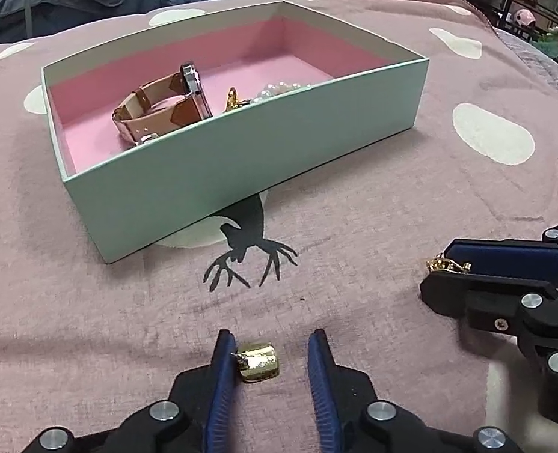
> What's the range from the camera to the spot at pixel x=403, y=74?
Close to 0.182 m.
> If I'm looking through this camera, how far away is the spot at pixel x=208, y=333?
0.126 m.
> distance the spot at pixel x=337, y=300 and the spot at pixel x=16, y=419
It's about 0.125 m.
> Judging by depth only, is the spot at pixel x=62, y=295 nearer to the viewer than the spot at pixel x=335, y=12? Return a boolean.
True
> Guess how far the spot at pixel x=16, y=419 is from the lens.
That's 0.088 m.
> Compared with the spot at pixel x=337, y=300, is the spot at pixel x=490, y=47 closer to the camera? Return a boolean.
False
